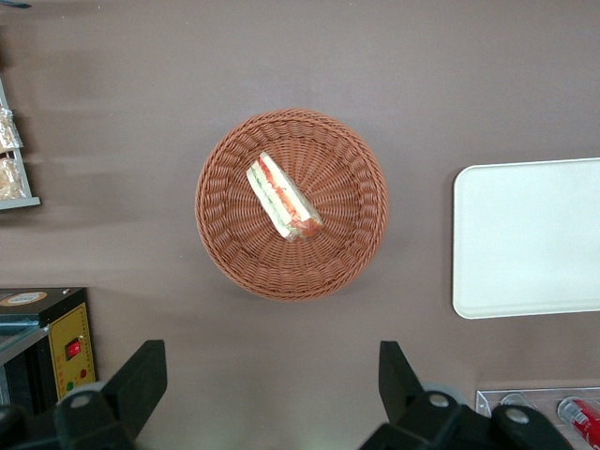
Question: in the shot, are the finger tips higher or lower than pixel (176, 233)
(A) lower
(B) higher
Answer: A

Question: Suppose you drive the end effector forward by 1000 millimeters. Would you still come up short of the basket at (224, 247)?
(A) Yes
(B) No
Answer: B

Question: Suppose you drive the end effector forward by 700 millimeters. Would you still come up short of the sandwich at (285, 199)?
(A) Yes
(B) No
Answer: B

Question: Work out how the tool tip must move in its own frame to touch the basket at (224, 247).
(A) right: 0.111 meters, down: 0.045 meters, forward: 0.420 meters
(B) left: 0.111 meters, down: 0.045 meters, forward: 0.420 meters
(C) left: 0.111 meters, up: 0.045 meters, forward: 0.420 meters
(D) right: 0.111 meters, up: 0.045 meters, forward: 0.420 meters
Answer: B

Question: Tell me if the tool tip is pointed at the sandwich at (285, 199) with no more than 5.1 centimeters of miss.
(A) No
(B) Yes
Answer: B

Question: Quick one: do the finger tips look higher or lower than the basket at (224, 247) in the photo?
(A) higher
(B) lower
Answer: B

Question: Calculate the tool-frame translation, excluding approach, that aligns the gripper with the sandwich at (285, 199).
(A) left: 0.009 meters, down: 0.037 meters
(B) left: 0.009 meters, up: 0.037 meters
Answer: B

